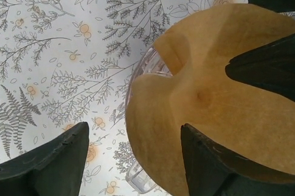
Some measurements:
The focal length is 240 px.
Operator: How far past the fingertips, in the pointing direction, is the filter at [215, 108]?
Robot: About 0.4 in.
Operator: Relative to my fingertips, how far to the side is the filter at [215, 108]?
Robot: Right: 2.0 in.
